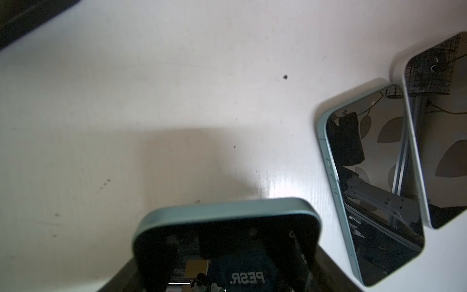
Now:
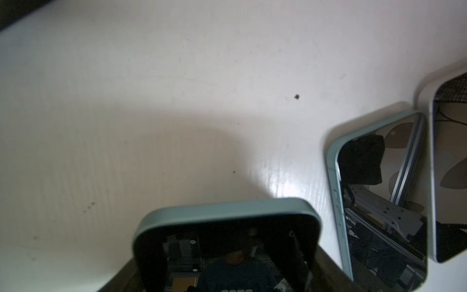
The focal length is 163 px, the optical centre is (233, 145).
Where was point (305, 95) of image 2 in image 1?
[293, 75]
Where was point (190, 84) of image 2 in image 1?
[191, 70]
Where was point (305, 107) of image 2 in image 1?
[293, 86]
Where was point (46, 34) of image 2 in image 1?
[67, 32]
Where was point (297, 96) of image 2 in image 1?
[285, 76]
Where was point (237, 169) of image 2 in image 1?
[237, 145]
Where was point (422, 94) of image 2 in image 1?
[395, 69]
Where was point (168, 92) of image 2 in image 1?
[172, 77]
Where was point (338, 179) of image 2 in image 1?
[329, 148]
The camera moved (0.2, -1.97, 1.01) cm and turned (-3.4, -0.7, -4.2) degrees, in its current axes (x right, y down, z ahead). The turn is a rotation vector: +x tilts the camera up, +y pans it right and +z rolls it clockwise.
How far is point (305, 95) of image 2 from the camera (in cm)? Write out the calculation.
In image 1: (293, 75)
Lens distortion: small
With the camera's turn undone = (293, 75) rotated by (3.4, 0.7, 4.2) degrees = (302, 68)
Shift in y = 68 − 95 = -27 px
Pixels from centre = 68 − 145 = -77 px
Depth = (focal length × move down − pixels from centre × move ahead) / shift = (163 × (-1.97) − (-77) × 1.01) / (-27) = (-321.11 − (-77.77)) / (-27) = -243.34 / (-27) = 9.0 cm
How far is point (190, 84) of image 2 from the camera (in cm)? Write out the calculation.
In image 1: (191, 70)
Lens distortion: small
With the camera's turn undone = (191, 70) rotated by (3.4, 0.7, 4.2) degrees = (198, 55)
Shift in y = 55 − 84 = -29 px
Pixels from centre = 55 − 145 = -90 px
Depth = (focal length × move down − pixels from centre × move ahead) / shift = (163 × (-1.97) − (-90) × 1.01) / (-29) = (-321.11 − (-90.9)) / (-29) = -230.21 / (-29) = 7.9 cm
